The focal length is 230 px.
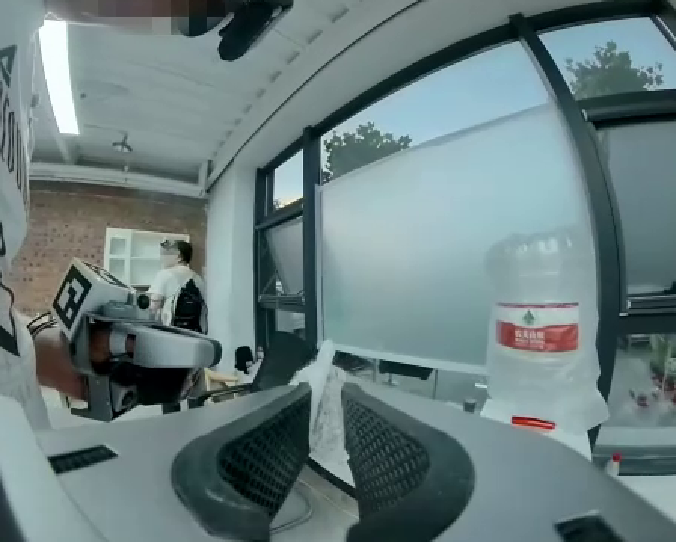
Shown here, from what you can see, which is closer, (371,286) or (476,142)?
(476,142)

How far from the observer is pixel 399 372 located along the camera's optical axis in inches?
54.81

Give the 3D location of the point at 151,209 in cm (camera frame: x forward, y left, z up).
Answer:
(250.7, 252.9, 85.7)

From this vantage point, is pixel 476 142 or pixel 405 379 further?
pixel 405 379

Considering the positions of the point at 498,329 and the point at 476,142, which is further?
the point at 476,142

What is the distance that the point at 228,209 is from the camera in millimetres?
2354

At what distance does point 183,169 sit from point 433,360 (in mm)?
3562

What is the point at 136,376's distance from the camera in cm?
19.5

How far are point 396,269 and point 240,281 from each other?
1.668 metres

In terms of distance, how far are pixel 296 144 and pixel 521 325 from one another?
7.406 feet

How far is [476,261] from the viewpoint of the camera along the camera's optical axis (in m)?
1.007

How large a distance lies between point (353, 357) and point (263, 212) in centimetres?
182.5

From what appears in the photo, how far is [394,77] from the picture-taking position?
1267 millimetres

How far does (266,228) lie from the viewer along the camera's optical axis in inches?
90.94

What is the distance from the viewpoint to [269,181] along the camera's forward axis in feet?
8.133

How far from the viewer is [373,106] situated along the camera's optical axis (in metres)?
1.457

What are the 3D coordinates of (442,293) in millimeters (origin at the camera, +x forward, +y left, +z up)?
(1120, -541, -116)
